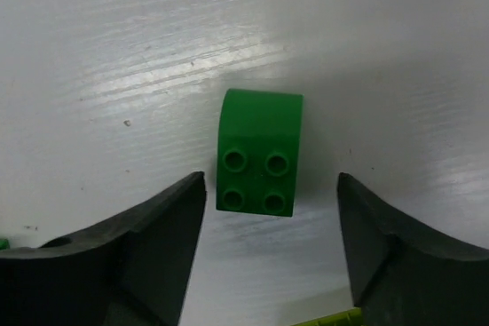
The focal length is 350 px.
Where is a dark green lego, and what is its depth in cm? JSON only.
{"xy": [261, 122], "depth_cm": 13.5}
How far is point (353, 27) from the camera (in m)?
0.139
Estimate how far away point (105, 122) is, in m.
0.154
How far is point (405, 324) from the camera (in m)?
0.070
